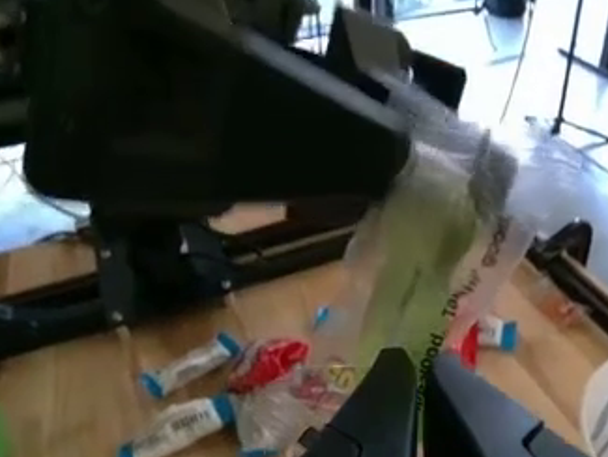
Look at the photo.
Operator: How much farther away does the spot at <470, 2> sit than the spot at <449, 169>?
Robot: The spot at <470, 2> sits 407.7cm further back.
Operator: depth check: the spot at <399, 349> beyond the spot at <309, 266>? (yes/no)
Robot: No
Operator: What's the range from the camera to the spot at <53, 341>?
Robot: Roughly 60.2cm from the viewpoint.
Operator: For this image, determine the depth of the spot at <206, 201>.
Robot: 12.0cm or so.
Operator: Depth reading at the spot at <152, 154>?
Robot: Somewhere near 12.5cm.
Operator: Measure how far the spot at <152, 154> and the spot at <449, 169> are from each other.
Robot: I'd say 5.9cm.
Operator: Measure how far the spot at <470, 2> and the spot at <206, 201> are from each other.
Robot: approx 450.9cm
